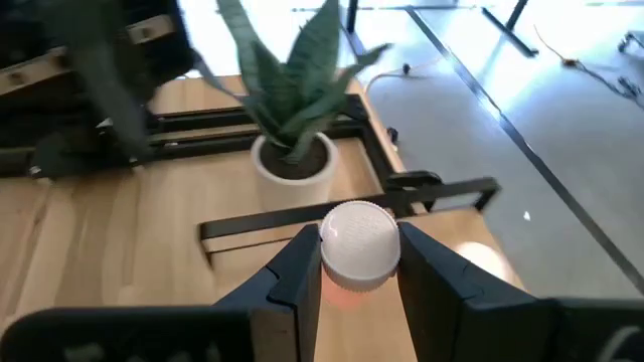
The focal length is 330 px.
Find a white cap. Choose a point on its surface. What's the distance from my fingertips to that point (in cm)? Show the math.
Where the fingertips would meet: pixel (360, 237), depth ≈ 10.9 cm
White cap: pixel (358, 239), depth ≈ 10.2 cm
Ahead = object depth - fingertip depth = 10.2 - 10.9 = -0.7 cm
Right of the fingertips ≈ -0.1 cm
Down from the fingertips ≈ 0.0 cm
Distance = √(ahead² + right² + down²) = √((-0.7)² + (-0.1)² + 0.0²) = 0.7 cm
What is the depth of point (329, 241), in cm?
10.1
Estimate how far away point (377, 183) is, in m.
0.450
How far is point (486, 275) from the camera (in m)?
0.070
